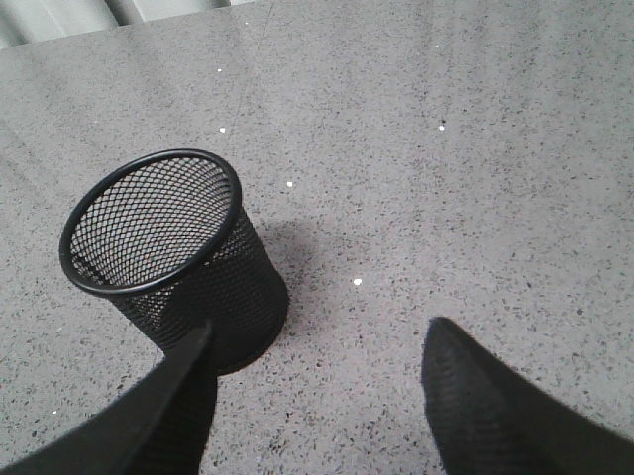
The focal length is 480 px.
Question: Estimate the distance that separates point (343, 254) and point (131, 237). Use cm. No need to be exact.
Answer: Around 13cm, point to point.

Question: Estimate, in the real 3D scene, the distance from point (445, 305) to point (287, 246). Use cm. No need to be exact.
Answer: I get 11cm.

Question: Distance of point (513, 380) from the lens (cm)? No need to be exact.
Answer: Close to 8cm.

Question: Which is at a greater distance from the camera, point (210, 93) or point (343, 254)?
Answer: Point (210, 93), by depth.

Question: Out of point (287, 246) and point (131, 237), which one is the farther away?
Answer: Point (287, 246) is the more distant one.

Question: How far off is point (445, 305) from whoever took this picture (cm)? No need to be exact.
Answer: That's 27cm.

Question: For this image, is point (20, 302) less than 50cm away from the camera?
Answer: Yes.

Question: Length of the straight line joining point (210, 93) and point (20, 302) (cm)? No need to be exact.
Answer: My estimate is 25cm.

